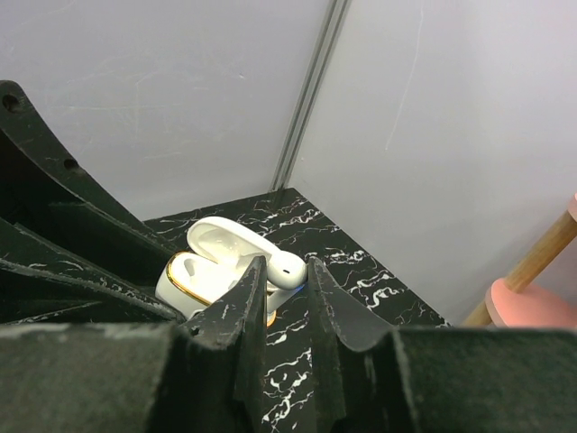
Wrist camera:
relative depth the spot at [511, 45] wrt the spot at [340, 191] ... -31 cm
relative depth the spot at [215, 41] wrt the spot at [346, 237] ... -25 cm
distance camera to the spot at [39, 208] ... 16 cm
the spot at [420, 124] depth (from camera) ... 67 cm
